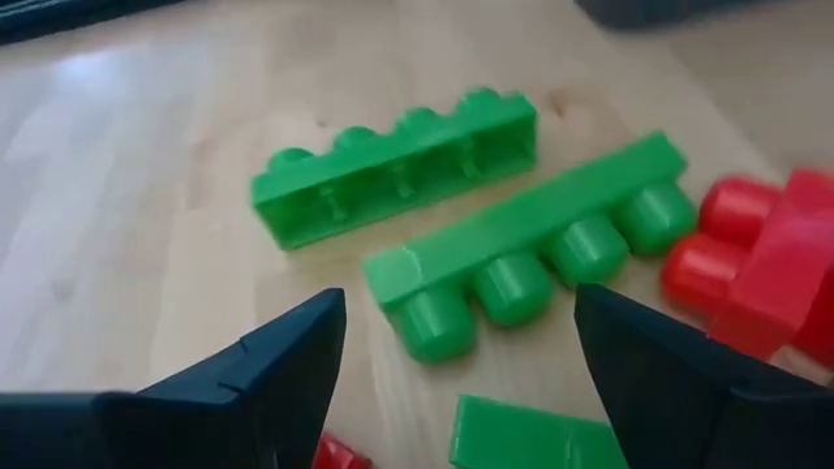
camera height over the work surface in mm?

Approximately 158 millimeters

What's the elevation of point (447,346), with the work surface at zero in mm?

Approximately 17 millimeters

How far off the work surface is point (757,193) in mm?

Approximately 26 millimeters

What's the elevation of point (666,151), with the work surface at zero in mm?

Approximately 28 millimeters

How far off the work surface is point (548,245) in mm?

Approximately 21 millimeters

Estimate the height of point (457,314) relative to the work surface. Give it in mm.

Approximately 22 millimeters

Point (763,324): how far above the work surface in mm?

Approximately 24 millimeters

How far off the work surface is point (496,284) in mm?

Approximately 23 millimeters

